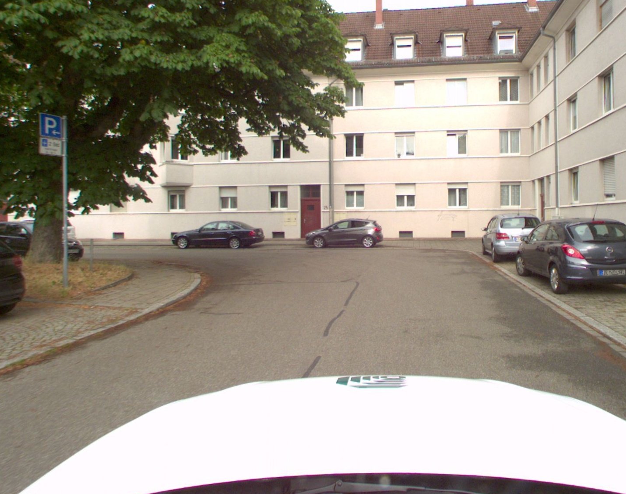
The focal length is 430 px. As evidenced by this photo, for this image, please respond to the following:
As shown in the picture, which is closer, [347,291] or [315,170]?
[347,291]

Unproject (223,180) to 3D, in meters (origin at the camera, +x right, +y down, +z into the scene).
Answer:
(-5.41, -4.08, 27.05)

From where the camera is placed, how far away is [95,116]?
11733 millimetres

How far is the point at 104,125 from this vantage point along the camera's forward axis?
11.9 meters

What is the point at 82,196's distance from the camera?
11.1 metres

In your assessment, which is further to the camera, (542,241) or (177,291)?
(177,291)

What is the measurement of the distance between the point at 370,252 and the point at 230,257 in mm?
5613

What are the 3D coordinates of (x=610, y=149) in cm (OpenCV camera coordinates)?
(1002, -321, 1300)

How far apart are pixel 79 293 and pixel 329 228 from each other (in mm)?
13798

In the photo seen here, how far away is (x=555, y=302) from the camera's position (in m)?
7.04

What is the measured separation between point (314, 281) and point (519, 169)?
17.9 metres

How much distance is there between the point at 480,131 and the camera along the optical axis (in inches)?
913

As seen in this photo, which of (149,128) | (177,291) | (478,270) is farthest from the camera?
(149,128)

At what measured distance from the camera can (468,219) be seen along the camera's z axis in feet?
77.8

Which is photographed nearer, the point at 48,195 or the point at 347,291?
the point at 347,291

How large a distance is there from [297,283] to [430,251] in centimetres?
979

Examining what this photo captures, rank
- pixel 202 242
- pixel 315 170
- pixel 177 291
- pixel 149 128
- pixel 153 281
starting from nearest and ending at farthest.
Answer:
pixel 177 291 → pixel 153 281 → pixel 149 128 → pixel 202 242 → pixel 315 170

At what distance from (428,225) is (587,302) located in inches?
695

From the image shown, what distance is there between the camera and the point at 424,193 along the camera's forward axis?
2425 centimetres

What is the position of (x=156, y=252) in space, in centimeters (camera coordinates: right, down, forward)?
(-709, 22, 2080)

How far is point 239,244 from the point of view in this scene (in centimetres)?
2273

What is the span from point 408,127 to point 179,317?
2019 cm

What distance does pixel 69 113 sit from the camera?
35.7ft
